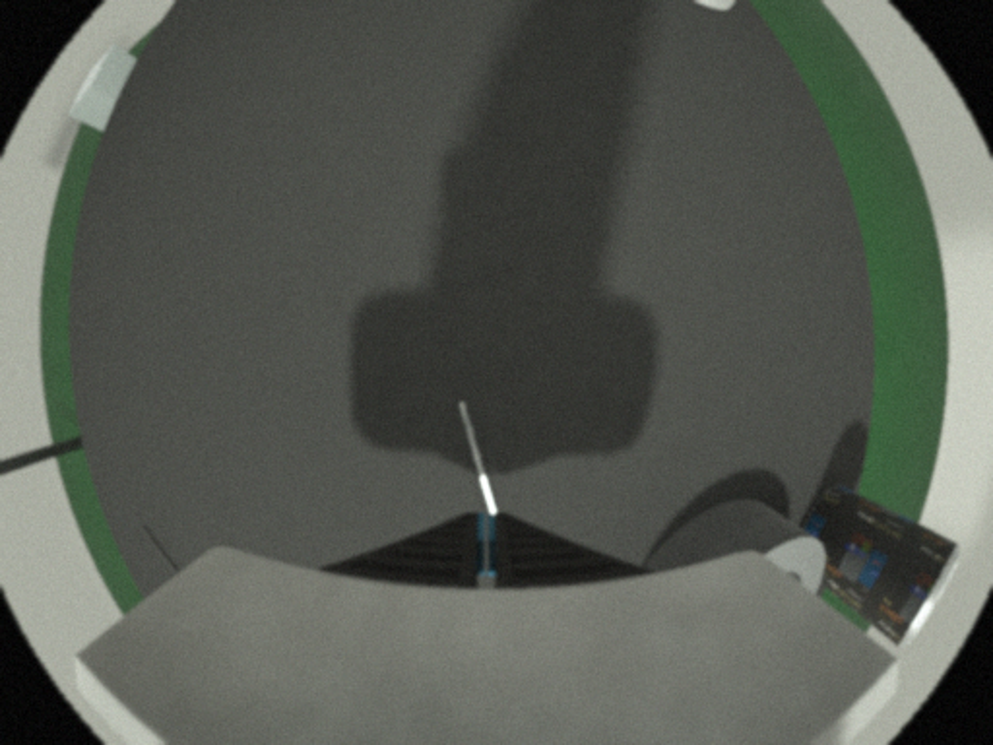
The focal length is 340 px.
Question: Compute the distance from the fingertips to the hex key at x=478, y=456.
a: 0.036 m
b: 0.078 m
c: 0.168 m
d: 0.364 m
Answer: a

Question: Robot: what's my move to point x=545, y=191 in my own frame, on all axes?
a: 0.025 m right, 0.129 m down, 0.030 m forward
b: 0.025 m left, 0.129 m down, 0.030 m forward
c: 0.025 m left, 0.129 m up, 0.030 m forward
d: 0.025 m right, 0.129 m up, 0.030 m forward
Answer: d

Question: What planar move lines the claw up with point x=245, y=101, no forward motion?
a: 0.154 m right, 0.222 m down
b: 0.154 m left, 0.222 m up
c: 0.154 m left, 0.222 m down
d: 0.154 m right, 0.222 m up
Answer: b

Question: Point x=586, y=222 sits on which side of the fingers, left or right?
a: right
b: left
Answer: a

Question: Measured only along the gripper's pointing direction, how far away from the fingertips is point x=245, y=101?
a: 0.048 m
b: 0.031 m
Answer: b

